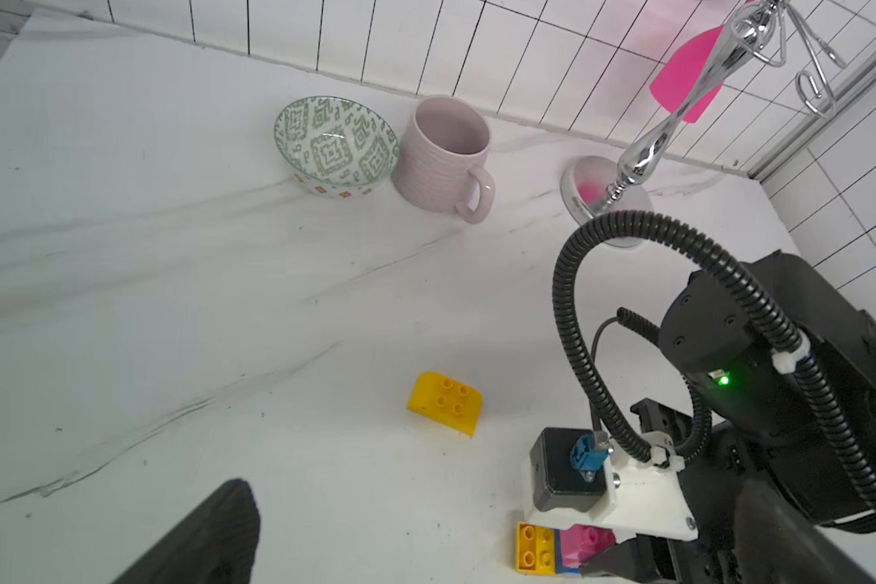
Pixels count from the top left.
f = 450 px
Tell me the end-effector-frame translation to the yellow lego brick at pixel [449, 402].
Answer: Left: 1.7 in, down: 7.8 in and forward: 9.1 in.
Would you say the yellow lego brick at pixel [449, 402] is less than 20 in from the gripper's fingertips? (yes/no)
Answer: Yes.
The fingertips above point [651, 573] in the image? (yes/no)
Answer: Yes.
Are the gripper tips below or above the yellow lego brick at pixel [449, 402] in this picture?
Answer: Below.
